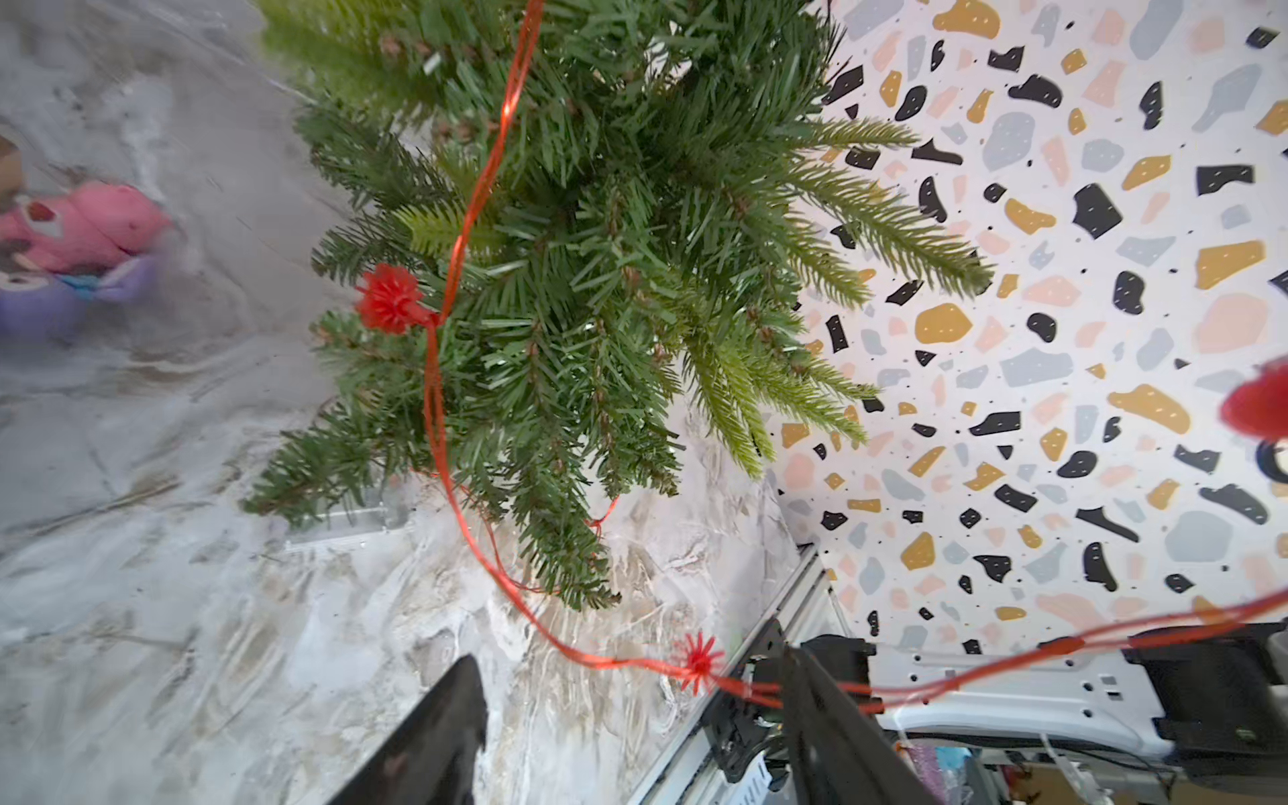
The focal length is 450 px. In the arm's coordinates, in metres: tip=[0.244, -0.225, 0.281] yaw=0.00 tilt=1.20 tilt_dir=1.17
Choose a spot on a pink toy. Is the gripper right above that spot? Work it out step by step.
Pink toy: at (104, 230)
Going straight down, the gripper lands at: (303, 705)
Offset right in the image ≈ -0.170 m
Offset up in the image ≈ 0.204 m
Image right, in the arm's axes = (cos(yaw), sin(yaw)) = (cos(0.00), sin(0.00)) = (1.000, 0.000)
Image up, in the arm's axes = (-sin(yaw), cos(yaw)) = (0.000, 1.000)
Move = offset right × image right + offset up × image up = -0.170 × (1.000, 0.000) + 0.204 × (0.000, 1.000) = (-0.170, 0.204) m
Goal = tip + move = (0.244, -0.225) + (-0.170, 0.204) = (0.074, -0.021) m
Length of the move = √((-0.170)² + 0.204²) = 0.266 m
Lined up (within 0.02 m)? 0.266 ≥ 0.02, so no
